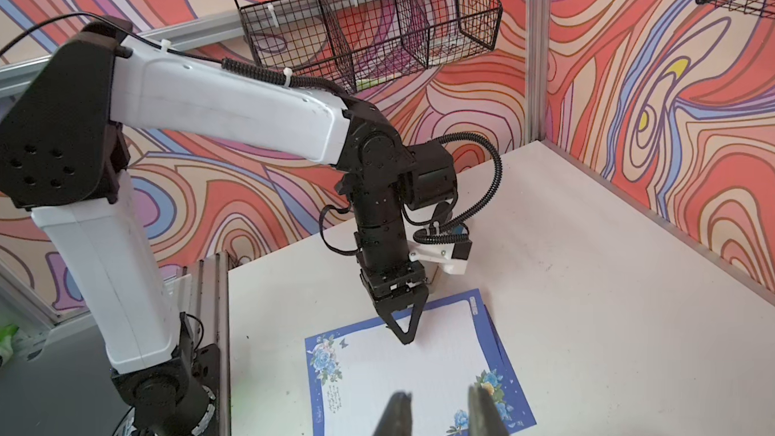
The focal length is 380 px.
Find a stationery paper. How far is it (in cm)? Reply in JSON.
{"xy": [360, 364], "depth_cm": 53.4}
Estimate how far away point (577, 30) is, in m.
0.748
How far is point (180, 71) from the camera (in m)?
0.300
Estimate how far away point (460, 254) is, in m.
0.523
